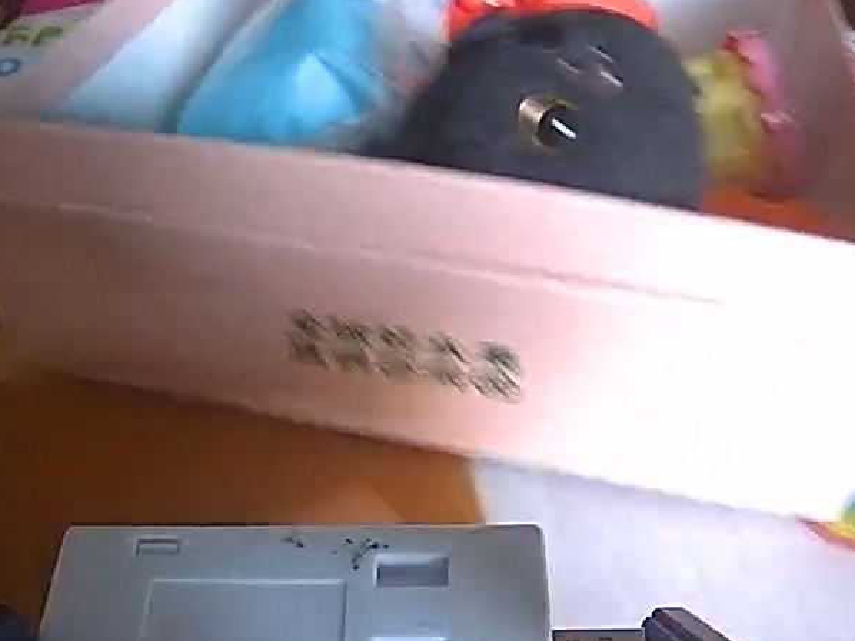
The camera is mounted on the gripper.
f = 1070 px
> To centre the dark plush toy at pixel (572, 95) in the photo, should the dark plush toy be slid right or left, as seen from the camera?
Left
> To get the pink cardboard box at pixel (684, 352) more centred, should the arm rotate the camera a bit left?
No
